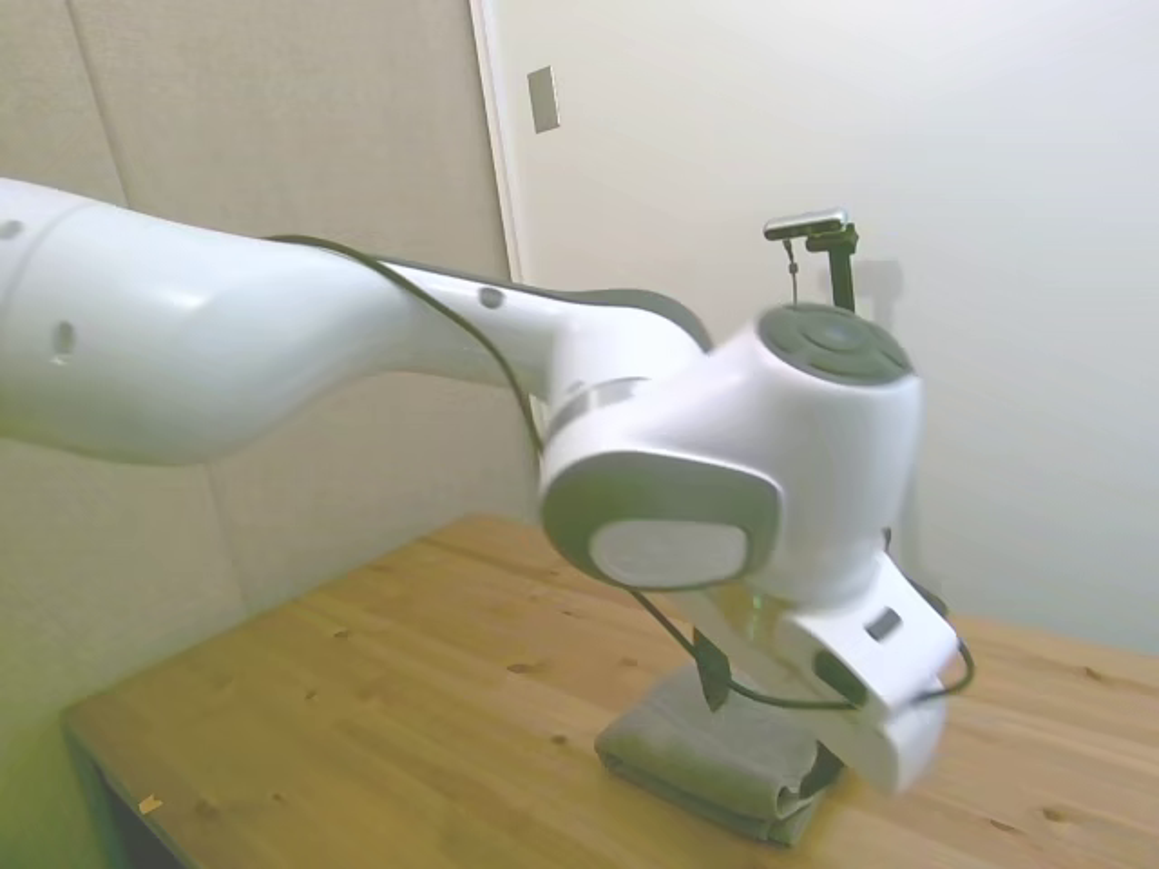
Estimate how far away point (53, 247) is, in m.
0.269
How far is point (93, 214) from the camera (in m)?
0.287
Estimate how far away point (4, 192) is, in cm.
28.3
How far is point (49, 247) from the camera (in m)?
0.269
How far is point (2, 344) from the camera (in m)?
0.262
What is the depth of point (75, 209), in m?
0.286
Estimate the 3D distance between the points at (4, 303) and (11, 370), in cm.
2.5
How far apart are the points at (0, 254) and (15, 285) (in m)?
0.014
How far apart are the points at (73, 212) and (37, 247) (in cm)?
2.4
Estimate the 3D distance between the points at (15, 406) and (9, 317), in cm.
3.5
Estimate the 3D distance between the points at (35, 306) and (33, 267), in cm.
1.6
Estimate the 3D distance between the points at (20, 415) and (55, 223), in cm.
7.6
